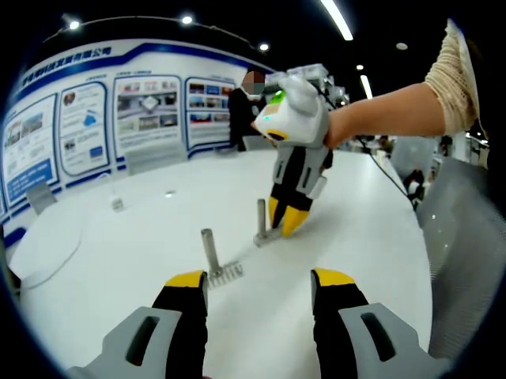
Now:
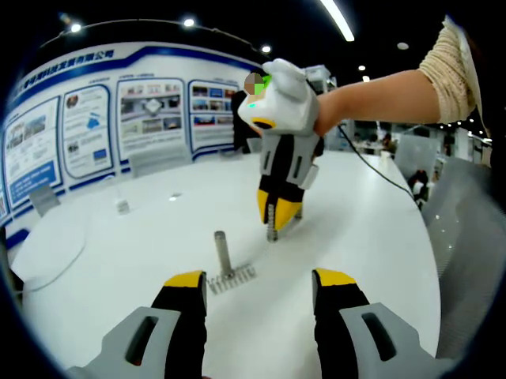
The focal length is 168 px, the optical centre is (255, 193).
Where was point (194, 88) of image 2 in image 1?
[191, 85]
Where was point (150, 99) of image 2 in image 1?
[147, 96]
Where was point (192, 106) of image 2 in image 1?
[189, 103]
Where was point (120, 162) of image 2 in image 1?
[116, 159]
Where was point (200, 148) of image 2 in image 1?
[196, 146]
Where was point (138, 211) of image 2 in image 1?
[134, 209]
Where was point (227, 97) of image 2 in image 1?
[224, 94]
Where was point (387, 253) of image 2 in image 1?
[382, 252]
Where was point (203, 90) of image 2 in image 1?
[200, 87]
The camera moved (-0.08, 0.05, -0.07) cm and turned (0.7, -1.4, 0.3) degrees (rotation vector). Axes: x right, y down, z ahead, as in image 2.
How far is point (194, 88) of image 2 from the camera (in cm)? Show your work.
In image 1: (191, 85)
Lens distortion: too large to triangulate
Estimated depth: about 196.9 cm
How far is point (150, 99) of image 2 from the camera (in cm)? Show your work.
In image 1: (147, 96)
Lens distortion: too large to triangulate
Estimated depth: about 156.0 cm
